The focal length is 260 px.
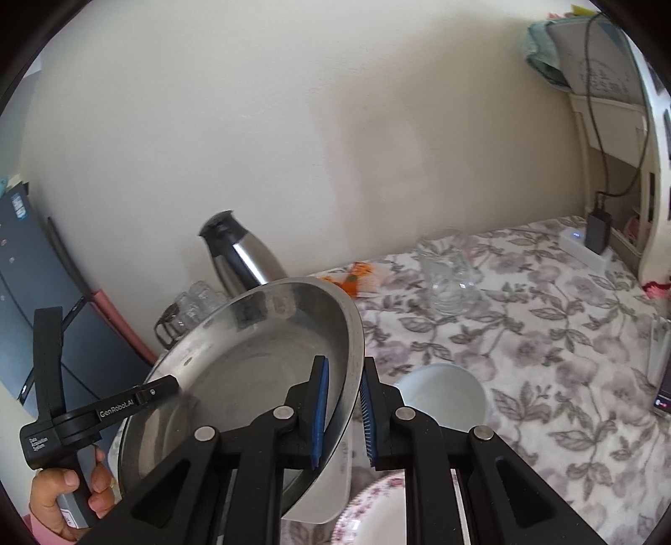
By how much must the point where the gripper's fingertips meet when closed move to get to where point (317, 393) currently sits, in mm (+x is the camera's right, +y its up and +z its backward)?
(-9, 1, 40)

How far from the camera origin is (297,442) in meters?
0.07

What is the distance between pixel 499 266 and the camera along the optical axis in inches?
15.76

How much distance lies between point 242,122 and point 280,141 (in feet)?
0.37

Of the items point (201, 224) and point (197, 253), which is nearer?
point (201, 224)

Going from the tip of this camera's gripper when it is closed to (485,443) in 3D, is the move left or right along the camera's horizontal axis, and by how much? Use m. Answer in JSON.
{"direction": "right", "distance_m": 0.041}

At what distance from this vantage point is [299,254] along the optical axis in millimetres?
682

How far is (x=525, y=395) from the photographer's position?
22.8cm

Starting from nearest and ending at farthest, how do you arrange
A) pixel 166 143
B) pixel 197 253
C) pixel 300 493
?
pixel 300 493, pixel 166 143, pixel 197 253

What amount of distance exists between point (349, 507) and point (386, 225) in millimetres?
549

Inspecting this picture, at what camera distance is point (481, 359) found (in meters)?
0.30

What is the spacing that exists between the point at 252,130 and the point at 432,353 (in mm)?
587

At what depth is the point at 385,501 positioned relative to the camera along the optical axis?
207 mm

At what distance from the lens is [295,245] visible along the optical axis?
666mm

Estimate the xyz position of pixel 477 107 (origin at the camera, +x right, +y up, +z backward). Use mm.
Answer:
(275, 378, -358)

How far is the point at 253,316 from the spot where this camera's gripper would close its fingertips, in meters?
0.11

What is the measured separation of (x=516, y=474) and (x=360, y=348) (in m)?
0.08

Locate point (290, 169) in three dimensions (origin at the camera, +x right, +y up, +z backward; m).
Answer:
(-0.114, 0.291, -0.535)

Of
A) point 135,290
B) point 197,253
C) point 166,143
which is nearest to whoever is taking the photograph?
point 166,143

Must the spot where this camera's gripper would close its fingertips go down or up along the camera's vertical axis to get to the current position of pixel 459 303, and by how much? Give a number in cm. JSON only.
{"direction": "up", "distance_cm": 2.5}

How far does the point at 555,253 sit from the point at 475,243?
0.18m

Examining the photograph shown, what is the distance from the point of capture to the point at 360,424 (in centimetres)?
30.4

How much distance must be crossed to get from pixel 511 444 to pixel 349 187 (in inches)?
21.74

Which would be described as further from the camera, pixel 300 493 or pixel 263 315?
pixel 263 315

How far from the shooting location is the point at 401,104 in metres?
0.40

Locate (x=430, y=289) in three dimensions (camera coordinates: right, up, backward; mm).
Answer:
(151, 9, -415)

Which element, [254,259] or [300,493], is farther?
[254,259]
